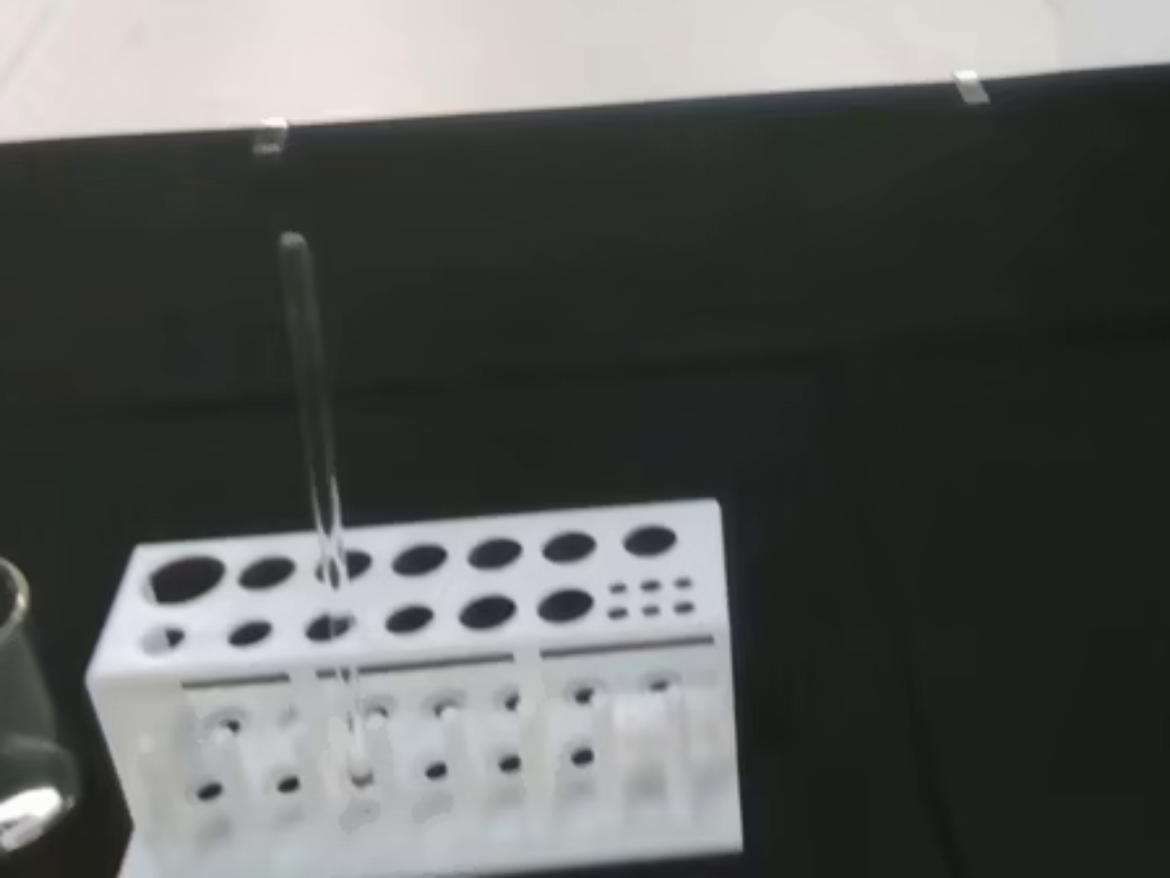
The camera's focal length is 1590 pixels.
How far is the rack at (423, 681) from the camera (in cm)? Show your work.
Real size ~ 22.9 cm
Edge pixels: (103, 727), (734, 675)
Apparent size = sqrt((734 - 103)**2 + (727 - 675)**2) = 633 px
Distance = focal length * real size / apparent size = 1590 * 22.9 / 633 = 57.5 cm
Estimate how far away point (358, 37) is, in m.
3.06
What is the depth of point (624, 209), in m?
1.03
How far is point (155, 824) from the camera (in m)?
0.60
